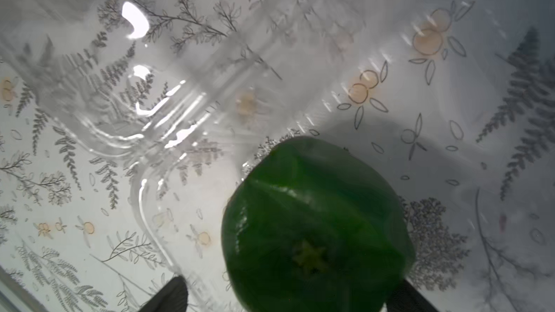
<question>What 3D move, in the hand's own frame, puts the fingertips on the container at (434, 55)?</question>
<answer>7.0 centimeters to the right, 7.7 centimeters up, 5.6 centimeters forward</answer>
